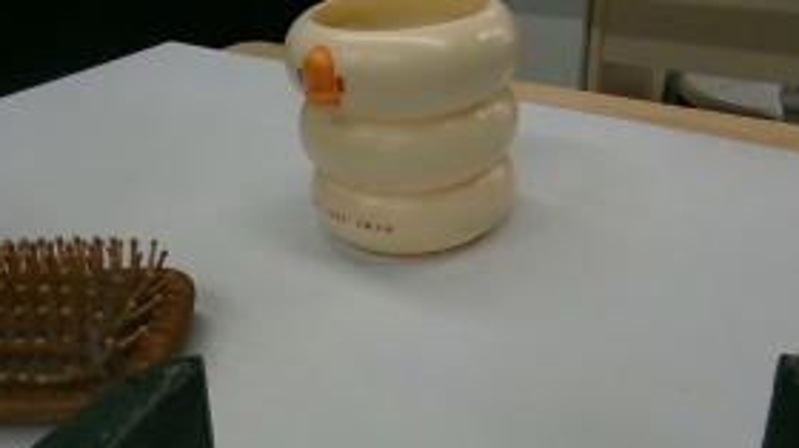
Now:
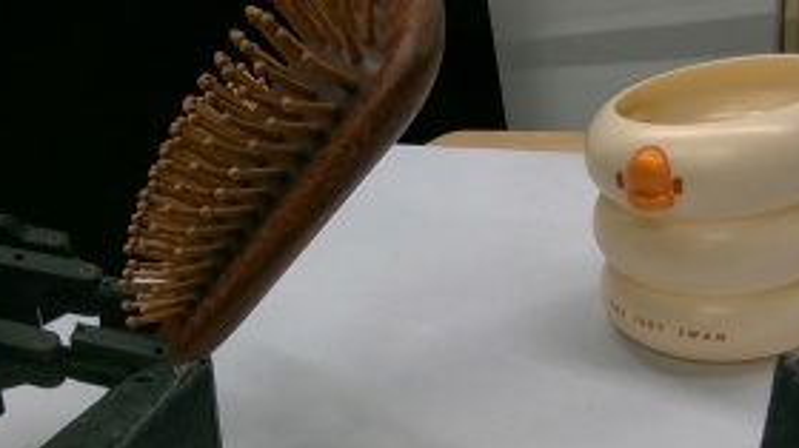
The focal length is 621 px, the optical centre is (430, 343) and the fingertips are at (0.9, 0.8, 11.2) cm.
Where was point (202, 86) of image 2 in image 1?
out of view
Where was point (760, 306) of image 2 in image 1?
[421, 204]
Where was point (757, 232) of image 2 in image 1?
[420, 137]
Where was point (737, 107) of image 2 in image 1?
[409, 22]
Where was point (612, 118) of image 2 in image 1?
[304, 22]
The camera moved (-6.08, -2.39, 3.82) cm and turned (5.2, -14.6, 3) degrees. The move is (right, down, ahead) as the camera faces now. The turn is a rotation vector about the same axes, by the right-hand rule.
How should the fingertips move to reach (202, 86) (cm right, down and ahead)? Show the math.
In image 1: out of view, so can't triangulate
Depth by eye ≈ 16.4 cm
Right of the camera = (x - centre x) * depth / focal length = (202 - 430) * 16.4 / 621 = -6.0 cm
Down from the camera = (y - centre y) * depth / focal length = (86 - 343) * 16.4 / 621 = -6.8 cm
Offset = (right, down, depth) - fingertips = (-6.0, -6.8, 16.4) - (0.9, 0.8, 11.2) = (-6.9, -7.6, 5.2) cm
If I closed now, would that point be between the fingertips? no
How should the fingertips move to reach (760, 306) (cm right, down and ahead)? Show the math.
In image 1: (421, 204)
Lens distortion: small
With the camera's turn undone = (421, 204) rotated by (-5.2, 14.6, -3) degrees = (575, 256)
Parallax in x = 575 - 760 = -185 px
Pixels from centre = 575 - 430 = 145 px
Depth = (focal length * move right - pixels from centre * move ahead) / parallax = (621 * (-6.08) - 145 * 3.82) / (-185) = (-3775.68 - 553.9) / (-185) = -4329.58 / (-185) = 23.4 cm
Right of the camera = (x - centre x) * depth / focal length = (760 - 430) * 23.4 / 621 = 12.4 cm
Down from the camera = (y - centre y) * depth / focal length = (306 - 343) * 23.4 / 621 = -1.4 cm
Offset = (right, down, depth) - fingertips = (12.4, -1.4, 23.4) - (0.9, 0.8, 11.2) = (11.5, -2.2, 12.2) cm
If I closed now, would that point be between the fingertips? no
